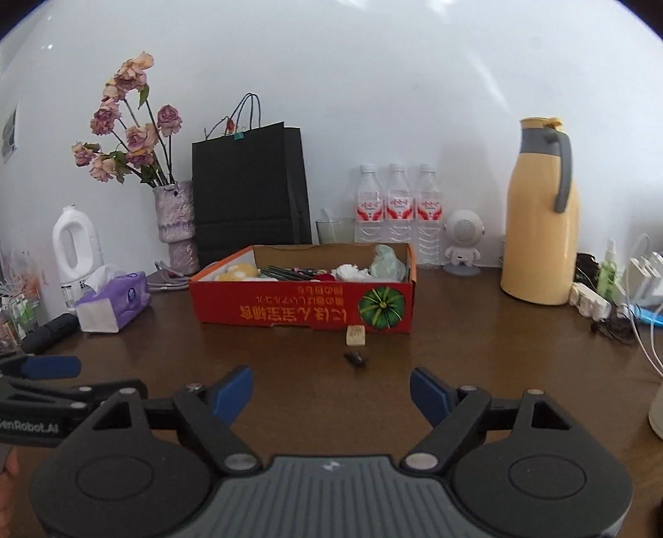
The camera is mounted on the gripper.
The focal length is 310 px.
Q1. From this vantage point, how far off is the small beige block seen at (354,334), in centimeters? A rough figure will do. Don't use digits.
A1. thirty-eight centimetres

Q2. From this vantage point, how far off is point (422,395), in centimeters? A rough figure will do. Don't use digits.
A2. twelve centimetres

Q3. From this vantage point, how far off is point (305,453), in centimeters? A rough figure will do. Don't use digits.
A3. twenty-two centimetres

Q4. From this vantage point, how far off is the red cardboard box seen at (298,308), in centimeters? A rough figure will do. Don't use digits.
A4. forty-one centimetres

